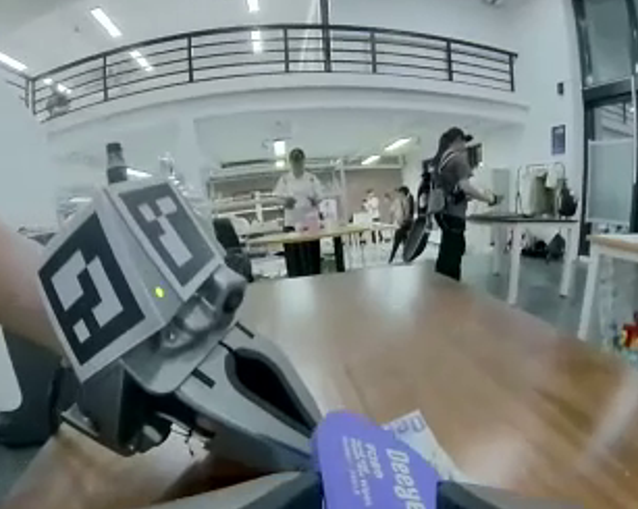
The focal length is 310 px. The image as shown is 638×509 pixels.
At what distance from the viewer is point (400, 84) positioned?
4148 mm

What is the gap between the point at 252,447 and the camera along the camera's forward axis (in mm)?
142

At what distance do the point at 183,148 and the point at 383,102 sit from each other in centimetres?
270.4

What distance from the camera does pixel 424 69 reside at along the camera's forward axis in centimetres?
429.4

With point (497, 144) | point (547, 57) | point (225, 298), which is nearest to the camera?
point (225, 298)

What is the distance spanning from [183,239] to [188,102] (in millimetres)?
4708

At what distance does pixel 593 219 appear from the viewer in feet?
11.465

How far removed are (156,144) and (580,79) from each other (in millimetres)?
5815

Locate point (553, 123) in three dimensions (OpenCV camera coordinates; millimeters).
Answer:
(3255, -2115, 3799)

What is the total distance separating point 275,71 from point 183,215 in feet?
15.286

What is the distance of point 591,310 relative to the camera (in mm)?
1035

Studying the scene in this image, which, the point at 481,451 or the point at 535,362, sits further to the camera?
the point at 535,362

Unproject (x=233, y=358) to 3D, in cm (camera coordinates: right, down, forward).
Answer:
(-4.8, 5.5, 16.7)

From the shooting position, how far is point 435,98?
4.308 metres

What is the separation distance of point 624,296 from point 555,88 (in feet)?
13.577

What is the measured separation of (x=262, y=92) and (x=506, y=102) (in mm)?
3540

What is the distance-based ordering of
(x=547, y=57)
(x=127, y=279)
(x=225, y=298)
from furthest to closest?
(x=547, y=57) → (x=225, y=298) → (x=127, y=279)

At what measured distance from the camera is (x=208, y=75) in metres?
4.071

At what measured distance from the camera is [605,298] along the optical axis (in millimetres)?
1042

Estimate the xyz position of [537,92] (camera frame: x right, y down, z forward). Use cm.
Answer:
(312.6, -267.9, 401.5)

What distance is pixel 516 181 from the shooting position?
4535mm

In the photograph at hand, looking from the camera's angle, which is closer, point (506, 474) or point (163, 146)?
point (506, 474)
